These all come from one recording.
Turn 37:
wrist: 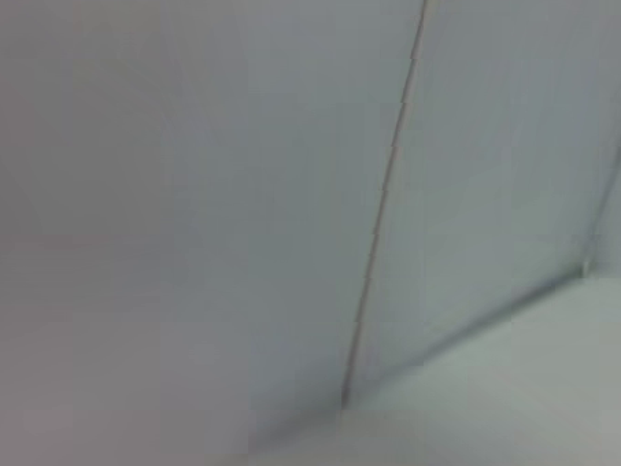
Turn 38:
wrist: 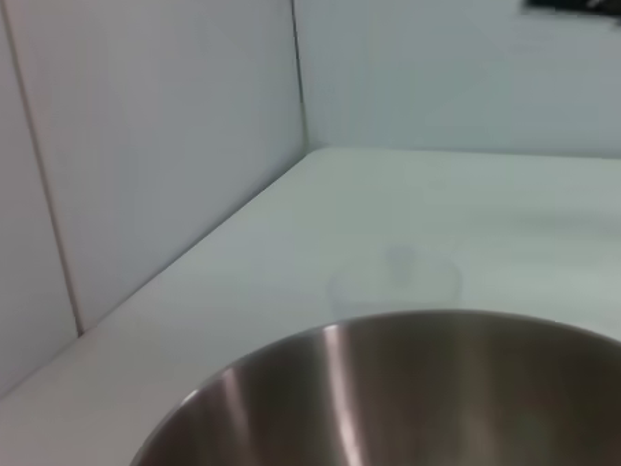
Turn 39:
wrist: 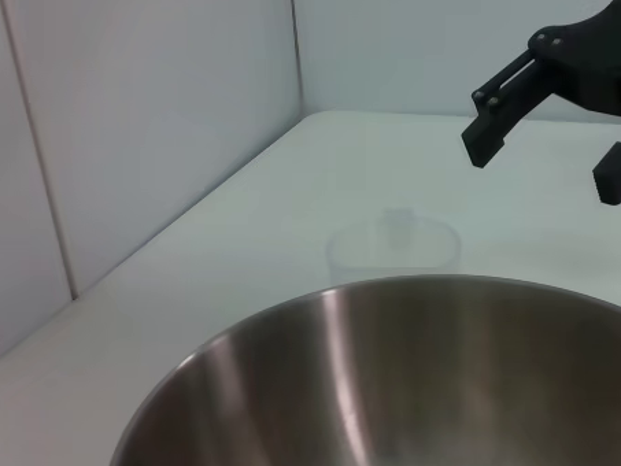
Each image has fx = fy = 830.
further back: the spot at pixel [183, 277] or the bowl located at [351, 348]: The spot at pixel [183, 277].
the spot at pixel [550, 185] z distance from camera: 668 millimeters.
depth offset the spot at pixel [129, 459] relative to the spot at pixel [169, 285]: -275 millimeters.
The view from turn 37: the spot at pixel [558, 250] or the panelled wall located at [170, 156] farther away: The spot at pixel [558, 250].
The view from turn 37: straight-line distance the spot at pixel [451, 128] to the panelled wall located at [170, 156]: 231 millimeters.
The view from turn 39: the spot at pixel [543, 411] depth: 364 millimeters.
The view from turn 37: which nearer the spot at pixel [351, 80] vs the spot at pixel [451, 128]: The spot at pixel [351, 80].
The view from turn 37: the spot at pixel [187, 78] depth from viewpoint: 348 millimeters.
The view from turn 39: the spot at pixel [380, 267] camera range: 568 millimeters.
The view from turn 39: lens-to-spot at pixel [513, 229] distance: 604 millimeters.
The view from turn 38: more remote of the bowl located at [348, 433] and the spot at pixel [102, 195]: The spot at pixel [102, 195].
